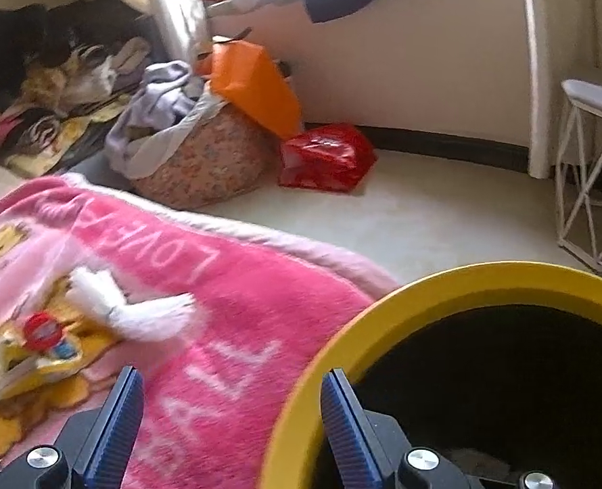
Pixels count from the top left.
Is the surface at [214, 228] farther from the camera than the surface at [177, 406]? Return a boolean.

True

How far apart, point to point, are the surface at [338, 154] and the surface at [101, 29]? Use mm. Roughly is fine. Answer in a sentence.

The distance separating the surface at [338, 154] and the surface at [101, 29] is roughly 1186 mm.

The surface at [82, 356] is how far from the camera? Use mm. Roughly is fine. Answer in a sentence.

From the lens, the surface at [82, 356] is about 298 mm away.

